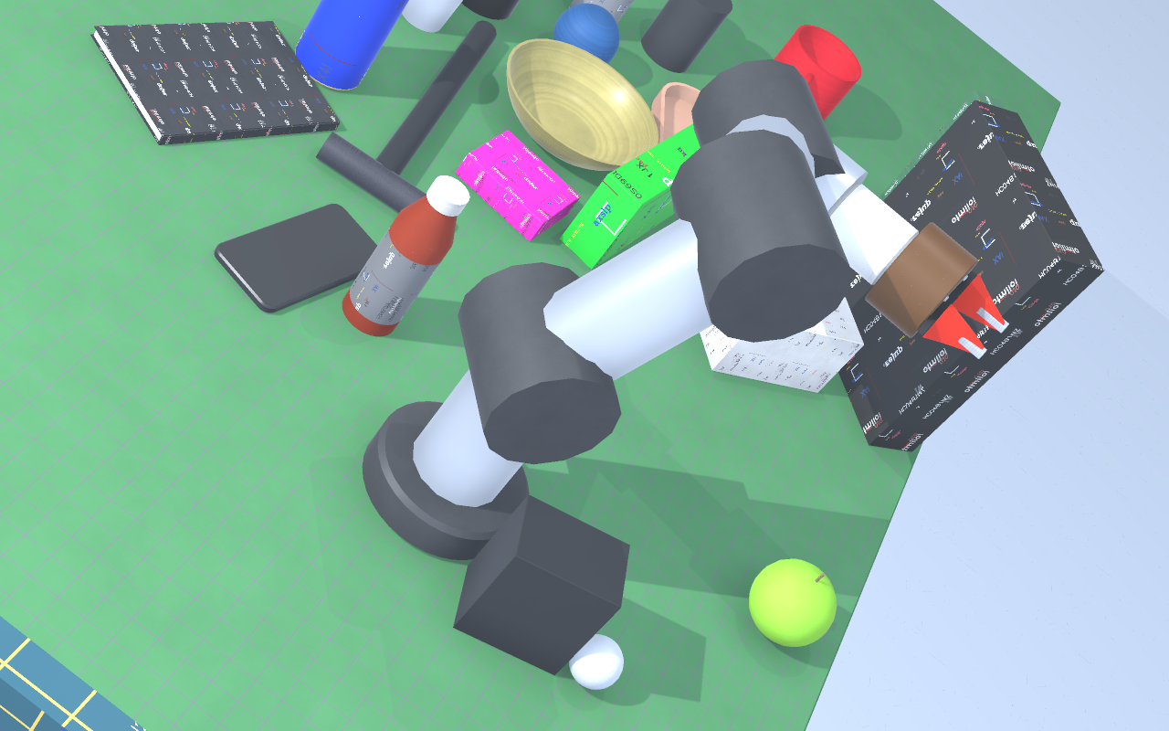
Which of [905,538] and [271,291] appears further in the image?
[905,538]

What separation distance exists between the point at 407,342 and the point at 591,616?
31.1cm

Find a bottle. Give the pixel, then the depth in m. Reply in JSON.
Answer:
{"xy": [405, 259], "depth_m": 1.330}

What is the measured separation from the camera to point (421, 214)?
131.4 cm

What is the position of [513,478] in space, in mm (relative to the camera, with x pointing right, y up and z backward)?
(-54, -86, -1316)

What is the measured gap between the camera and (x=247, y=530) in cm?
120.0

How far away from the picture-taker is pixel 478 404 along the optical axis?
1189 millimetres

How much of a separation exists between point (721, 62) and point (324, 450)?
2.850 feet

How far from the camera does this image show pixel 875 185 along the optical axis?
6.477ft

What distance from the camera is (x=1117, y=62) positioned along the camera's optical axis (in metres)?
4.932

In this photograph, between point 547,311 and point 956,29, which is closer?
point 547,311

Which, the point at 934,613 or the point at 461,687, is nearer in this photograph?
the point at 461,687

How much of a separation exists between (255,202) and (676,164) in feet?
1.338

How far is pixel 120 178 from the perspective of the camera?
1352 mm

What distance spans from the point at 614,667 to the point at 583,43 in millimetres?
739

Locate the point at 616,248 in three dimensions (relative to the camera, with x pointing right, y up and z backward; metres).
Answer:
(0.029, 0.109, -1.608)

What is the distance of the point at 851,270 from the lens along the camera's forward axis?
1.700 metres

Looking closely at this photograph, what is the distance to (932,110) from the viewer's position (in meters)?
2.173
